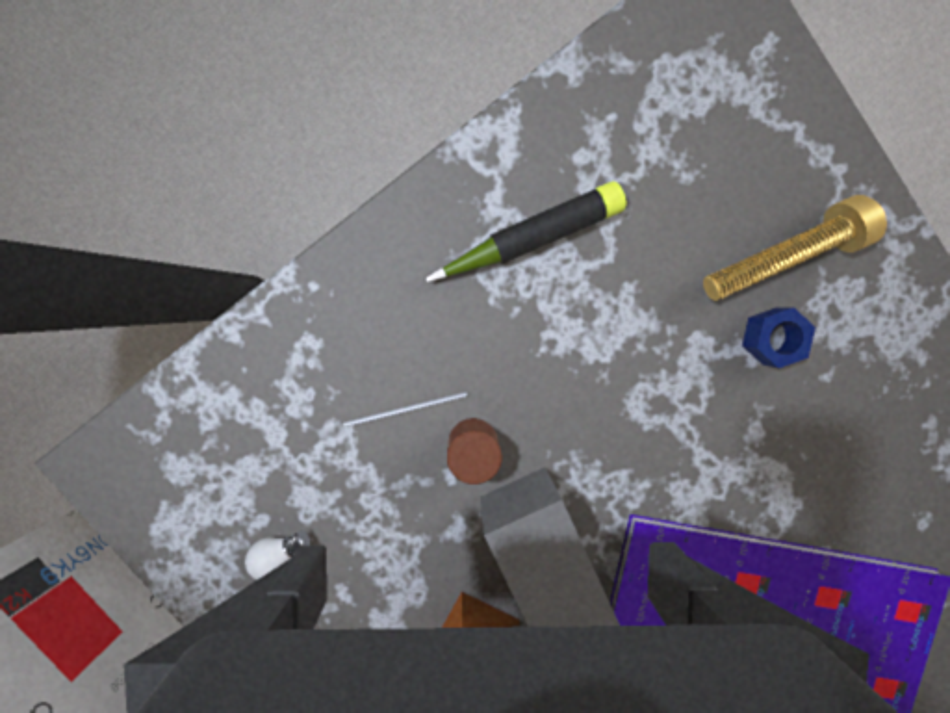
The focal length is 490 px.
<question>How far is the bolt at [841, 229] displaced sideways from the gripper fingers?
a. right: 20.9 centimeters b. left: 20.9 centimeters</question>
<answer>a. right: 20.9 centimeters</answer>
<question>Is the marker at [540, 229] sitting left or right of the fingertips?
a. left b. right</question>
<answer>b. right</answer>
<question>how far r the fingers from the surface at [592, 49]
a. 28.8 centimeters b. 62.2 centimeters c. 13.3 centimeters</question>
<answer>a. 28.8 centimeters</answer>
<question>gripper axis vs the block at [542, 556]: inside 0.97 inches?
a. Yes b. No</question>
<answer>b. No</answer>
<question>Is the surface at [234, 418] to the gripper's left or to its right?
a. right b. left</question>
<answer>b. left</answer>
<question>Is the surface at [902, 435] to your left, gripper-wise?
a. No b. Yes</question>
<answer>a. No</answer>
